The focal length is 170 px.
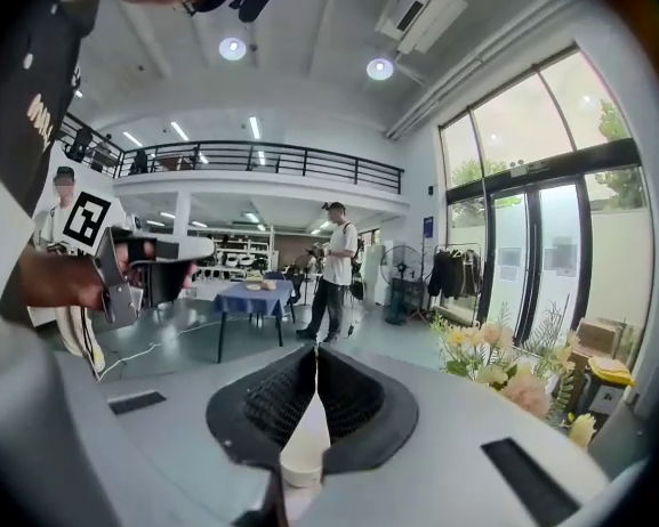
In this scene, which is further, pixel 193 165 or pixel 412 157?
pixel 412 157

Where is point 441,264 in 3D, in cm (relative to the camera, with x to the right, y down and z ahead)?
(198.3, 1.7, 277.1)

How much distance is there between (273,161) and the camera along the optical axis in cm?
343.6

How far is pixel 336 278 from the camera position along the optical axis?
2038 millimetres

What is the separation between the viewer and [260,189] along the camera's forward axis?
10.241 ft

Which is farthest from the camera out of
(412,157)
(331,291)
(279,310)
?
(412,157)

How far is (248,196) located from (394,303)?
4.012 meters

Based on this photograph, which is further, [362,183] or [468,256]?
[362,183]

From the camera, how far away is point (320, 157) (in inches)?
138.60

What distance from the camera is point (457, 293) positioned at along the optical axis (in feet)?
7.865

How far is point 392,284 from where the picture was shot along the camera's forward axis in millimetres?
3777

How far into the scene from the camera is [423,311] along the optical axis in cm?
324.0

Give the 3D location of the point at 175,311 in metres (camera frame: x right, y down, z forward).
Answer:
(-2.540, 0.828, 2.184)

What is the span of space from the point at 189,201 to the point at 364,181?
4.002 meters

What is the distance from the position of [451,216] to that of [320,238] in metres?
5.470

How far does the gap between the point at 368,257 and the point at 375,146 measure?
3.030 metres

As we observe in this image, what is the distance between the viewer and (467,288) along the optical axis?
233.1cm
